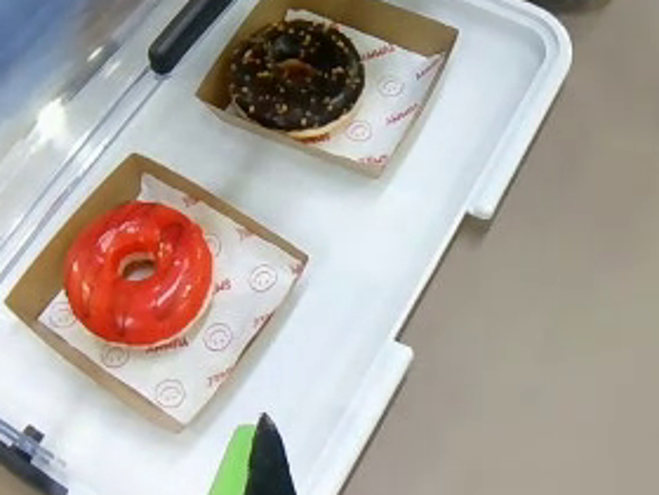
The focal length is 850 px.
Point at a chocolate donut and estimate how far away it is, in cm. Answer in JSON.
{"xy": [295, 76], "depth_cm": 57.1}
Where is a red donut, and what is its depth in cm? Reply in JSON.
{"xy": [132, 309], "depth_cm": 46.5}
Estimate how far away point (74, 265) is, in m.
0.474
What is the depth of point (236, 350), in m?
0.488
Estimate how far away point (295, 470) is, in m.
0.454
